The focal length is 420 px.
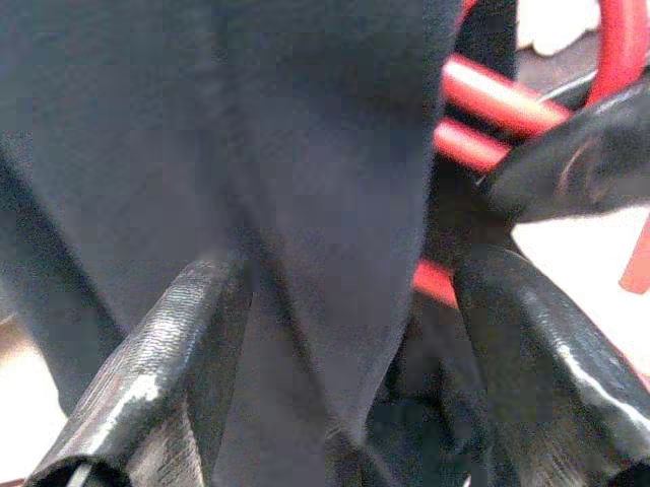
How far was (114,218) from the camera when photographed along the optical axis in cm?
11.3

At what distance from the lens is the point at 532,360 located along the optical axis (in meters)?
0.066

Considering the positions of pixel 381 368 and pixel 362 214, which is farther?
pixel 381 368

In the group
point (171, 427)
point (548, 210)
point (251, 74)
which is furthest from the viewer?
point (548, 210)

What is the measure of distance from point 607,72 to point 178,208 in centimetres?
10.8

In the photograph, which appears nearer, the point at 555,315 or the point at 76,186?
the point at 555,315

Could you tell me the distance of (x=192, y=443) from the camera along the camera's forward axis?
61 millimetres

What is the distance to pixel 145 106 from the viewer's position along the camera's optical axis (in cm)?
8.8

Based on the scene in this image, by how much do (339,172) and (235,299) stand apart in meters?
0.034

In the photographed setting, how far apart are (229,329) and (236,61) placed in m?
0.051

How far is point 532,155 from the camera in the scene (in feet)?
0.317

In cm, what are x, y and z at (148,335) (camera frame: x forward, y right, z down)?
(6.3, -2.7, 1.4)

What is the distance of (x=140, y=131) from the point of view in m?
0.093

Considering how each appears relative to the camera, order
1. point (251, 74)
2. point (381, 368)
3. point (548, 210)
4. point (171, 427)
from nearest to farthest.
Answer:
point (171, 427) < point (251, 74) < point (548, 210) < point (381, 368)

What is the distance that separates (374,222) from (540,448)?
2.14 inches

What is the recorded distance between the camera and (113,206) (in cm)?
11.0

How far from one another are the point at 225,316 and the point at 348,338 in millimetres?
57

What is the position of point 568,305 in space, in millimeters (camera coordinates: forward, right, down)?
(67, 39, 11)

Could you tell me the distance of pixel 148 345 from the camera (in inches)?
2.39

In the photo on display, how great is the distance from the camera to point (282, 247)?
10.2cm

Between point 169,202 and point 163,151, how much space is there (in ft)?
0.052

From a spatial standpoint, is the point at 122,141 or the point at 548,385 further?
the point at 122,141

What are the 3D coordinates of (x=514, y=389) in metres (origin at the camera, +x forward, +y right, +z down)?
(0.071, 0.033, 0.026)
